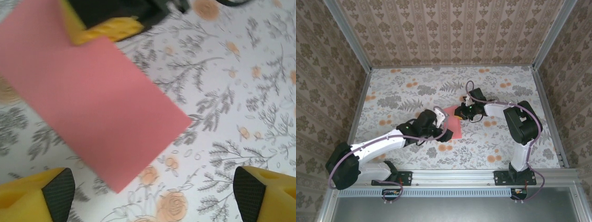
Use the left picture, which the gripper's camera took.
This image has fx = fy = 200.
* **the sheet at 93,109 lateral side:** left
